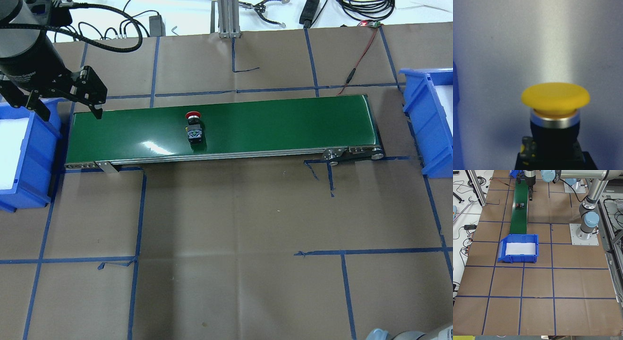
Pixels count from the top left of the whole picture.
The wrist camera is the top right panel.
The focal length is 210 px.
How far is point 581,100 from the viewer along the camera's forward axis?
0.390ft

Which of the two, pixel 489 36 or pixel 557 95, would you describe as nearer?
pixel 557 95

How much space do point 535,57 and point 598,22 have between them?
0.06m

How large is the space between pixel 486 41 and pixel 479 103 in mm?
52

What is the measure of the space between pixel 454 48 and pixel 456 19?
0.077 feet

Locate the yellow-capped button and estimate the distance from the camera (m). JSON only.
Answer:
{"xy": [554, 113], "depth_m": 0.114}

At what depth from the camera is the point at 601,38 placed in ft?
0.54

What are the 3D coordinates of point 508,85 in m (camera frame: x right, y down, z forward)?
(-0.025, 0.001, 0.172)

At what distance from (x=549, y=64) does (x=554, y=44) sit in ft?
0.06

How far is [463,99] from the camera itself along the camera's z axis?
0.18 m

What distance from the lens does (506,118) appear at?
0.18m

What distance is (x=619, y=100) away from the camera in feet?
0.56

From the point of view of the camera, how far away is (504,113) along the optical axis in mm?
176

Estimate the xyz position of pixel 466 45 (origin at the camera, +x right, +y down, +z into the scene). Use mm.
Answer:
(-58, -32, 167)

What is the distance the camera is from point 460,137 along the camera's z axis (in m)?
0.18

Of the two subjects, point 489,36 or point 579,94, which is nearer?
point 579,94

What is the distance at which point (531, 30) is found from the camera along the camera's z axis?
164mm
